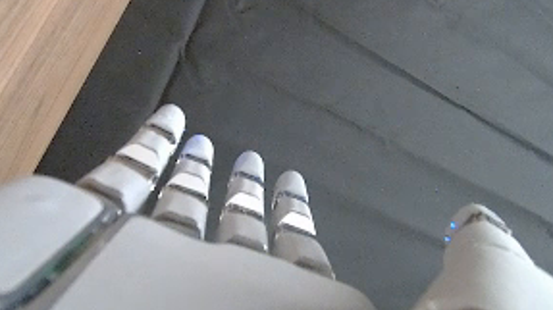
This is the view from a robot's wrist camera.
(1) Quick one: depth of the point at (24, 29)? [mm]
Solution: 297 mm.
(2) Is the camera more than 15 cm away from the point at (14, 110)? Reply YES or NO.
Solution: YES.
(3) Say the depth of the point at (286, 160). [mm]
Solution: 528 mm.
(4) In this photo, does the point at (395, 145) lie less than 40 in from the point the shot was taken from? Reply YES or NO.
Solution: YES.
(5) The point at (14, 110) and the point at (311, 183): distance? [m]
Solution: 0.323 m.
